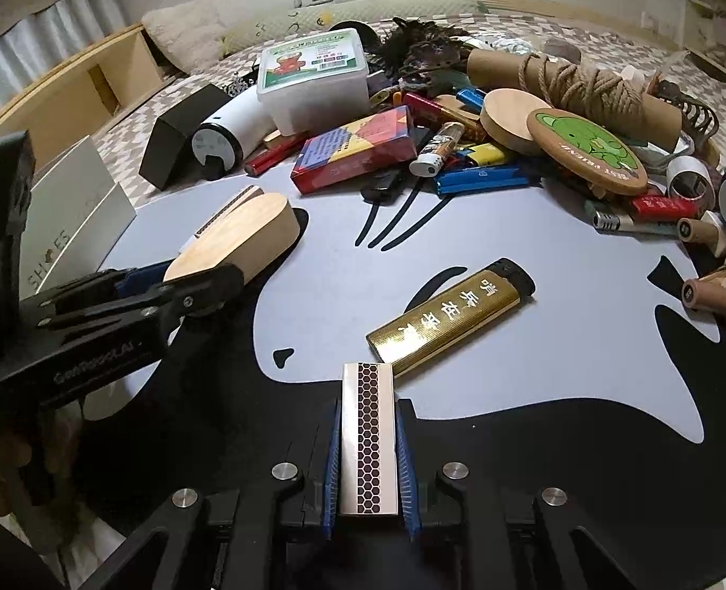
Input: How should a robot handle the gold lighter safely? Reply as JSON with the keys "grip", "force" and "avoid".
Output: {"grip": "close the jaws across the narrow width of the gold body", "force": "gentle but firm", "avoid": "pressing the black top end, squeezing hard or bringing it near heat"}
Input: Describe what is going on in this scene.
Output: A black gripper holds a small pale box with a honeycomb-patterned strip, while another gripper at the left holds a rounded wooden object. A crowded pile of odds and ends, including a clear plastic tub, a colourful box, round wooden discs and a roll of twine, sits at the back. A checked cover and cushions can be seen behind the pile.
Input: Quick one: depth of the point at <458, 420>? Reply in plain English.
Output: Judging by eye, the point at <458, 420> is 4.6 in from the camera.
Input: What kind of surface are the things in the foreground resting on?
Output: A flat surface with a black and pale grey design
